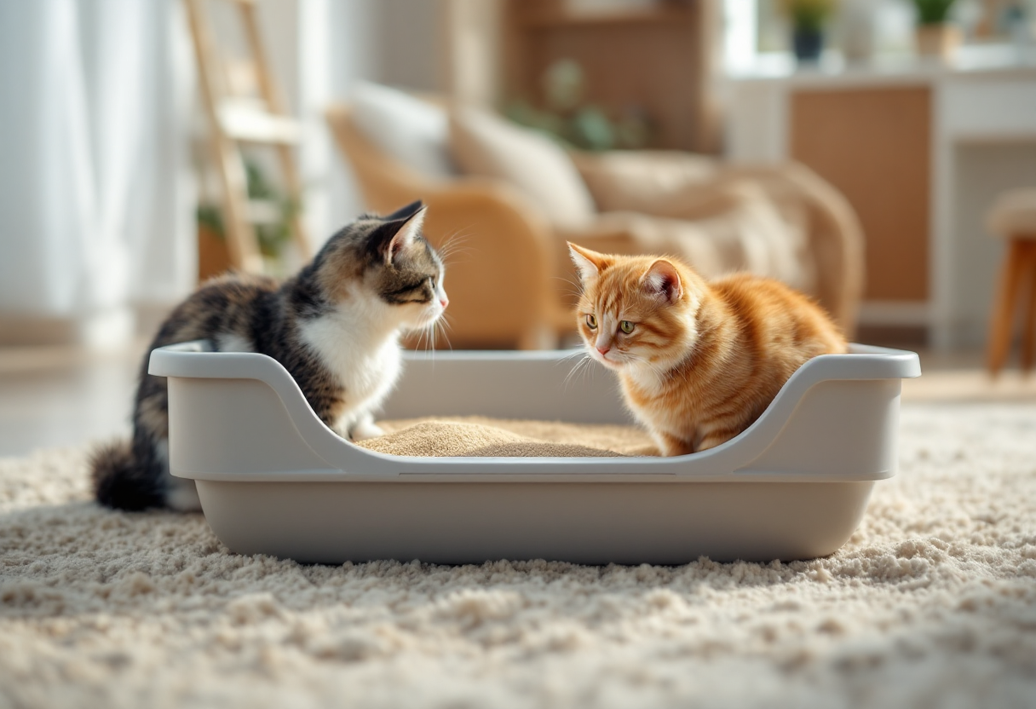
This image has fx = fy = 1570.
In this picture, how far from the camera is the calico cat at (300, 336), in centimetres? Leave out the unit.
112.6
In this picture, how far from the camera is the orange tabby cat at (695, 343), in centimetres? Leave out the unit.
106.8
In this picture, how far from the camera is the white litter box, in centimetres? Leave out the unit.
101.4
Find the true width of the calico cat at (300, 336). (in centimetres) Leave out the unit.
14.5
